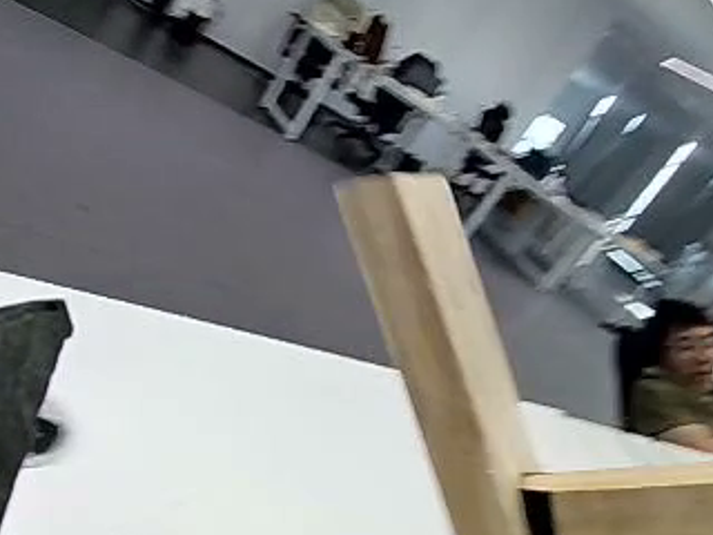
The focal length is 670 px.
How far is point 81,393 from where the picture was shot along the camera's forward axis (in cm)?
41.7

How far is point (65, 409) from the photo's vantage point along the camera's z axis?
0.40 meters

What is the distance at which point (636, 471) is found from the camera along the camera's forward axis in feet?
0.69

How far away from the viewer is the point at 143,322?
1.699ft

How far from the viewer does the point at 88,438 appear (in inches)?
15.35

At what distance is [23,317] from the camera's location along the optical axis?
10.0 cm

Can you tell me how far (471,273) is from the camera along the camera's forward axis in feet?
0.71

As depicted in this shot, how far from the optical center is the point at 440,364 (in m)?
0.20

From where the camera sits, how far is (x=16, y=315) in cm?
9.9
